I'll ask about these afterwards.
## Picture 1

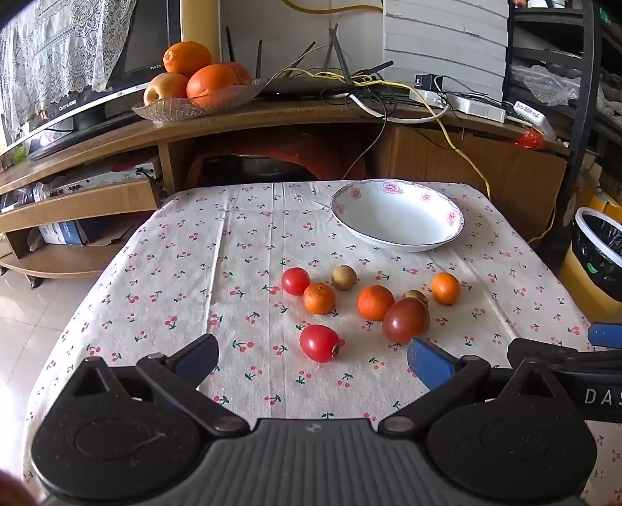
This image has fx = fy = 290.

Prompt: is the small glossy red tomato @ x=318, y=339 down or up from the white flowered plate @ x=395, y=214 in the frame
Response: Down

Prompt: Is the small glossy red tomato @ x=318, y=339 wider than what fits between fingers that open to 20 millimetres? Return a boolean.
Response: True

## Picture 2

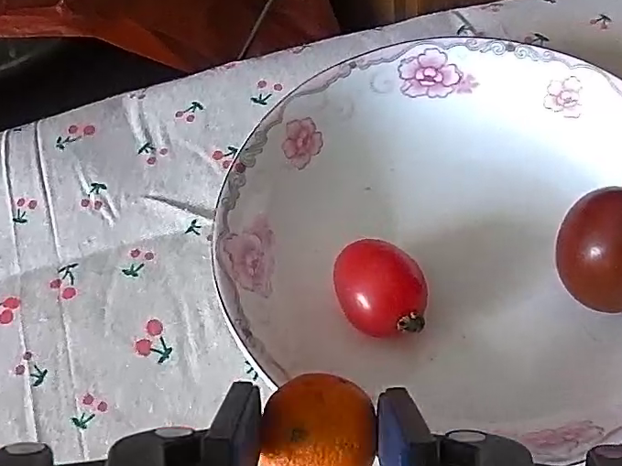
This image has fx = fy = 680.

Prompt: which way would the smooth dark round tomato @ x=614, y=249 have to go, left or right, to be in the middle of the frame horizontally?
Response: Left

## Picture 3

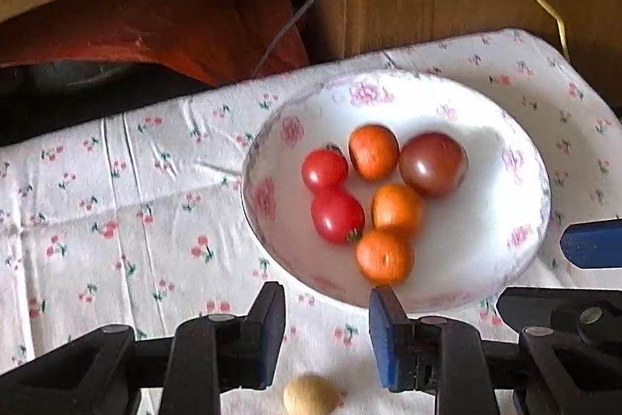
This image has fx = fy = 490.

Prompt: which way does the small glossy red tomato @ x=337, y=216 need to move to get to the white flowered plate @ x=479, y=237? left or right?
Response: Right

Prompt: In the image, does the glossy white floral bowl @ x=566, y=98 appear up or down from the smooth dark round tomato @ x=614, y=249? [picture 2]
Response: Up

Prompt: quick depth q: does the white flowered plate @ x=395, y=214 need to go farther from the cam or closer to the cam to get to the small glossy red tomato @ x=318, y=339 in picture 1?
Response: Closer

